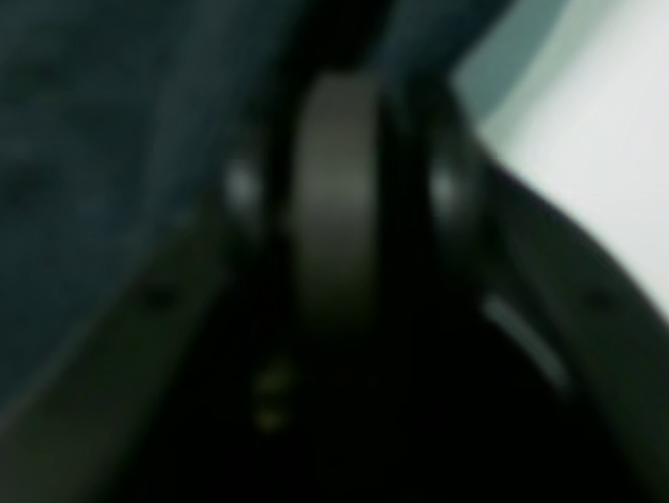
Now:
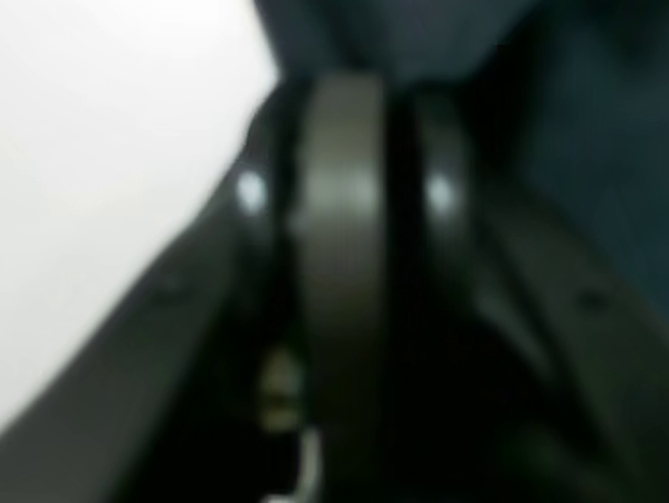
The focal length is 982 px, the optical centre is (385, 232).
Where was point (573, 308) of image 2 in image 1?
on the gripper
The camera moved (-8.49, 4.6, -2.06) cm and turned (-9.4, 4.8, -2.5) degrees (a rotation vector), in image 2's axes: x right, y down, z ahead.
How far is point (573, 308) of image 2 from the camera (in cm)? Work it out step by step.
In image 1: it moves with the camera, so can't triangulate
Depth by eye ≈ 8.3 cm
